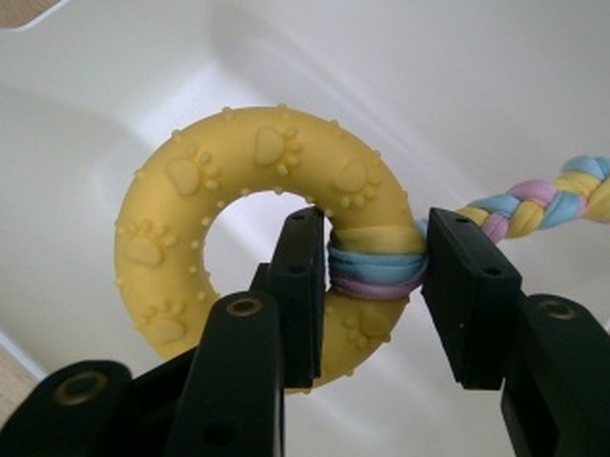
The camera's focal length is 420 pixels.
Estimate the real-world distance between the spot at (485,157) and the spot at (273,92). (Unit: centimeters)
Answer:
about 13.2 centimeters
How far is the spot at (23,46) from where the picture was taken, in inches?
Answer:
about 6.9 inches
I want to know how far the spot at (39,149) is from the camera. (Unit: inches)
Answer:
about 8.2 inches
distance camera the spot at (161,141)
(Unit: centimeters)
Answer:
about 25.0 centimeters
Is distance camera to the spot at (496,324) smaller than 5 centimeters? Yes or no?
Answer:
no
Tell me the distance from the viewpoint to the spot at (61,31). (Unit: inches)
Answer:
about 7.2 inches
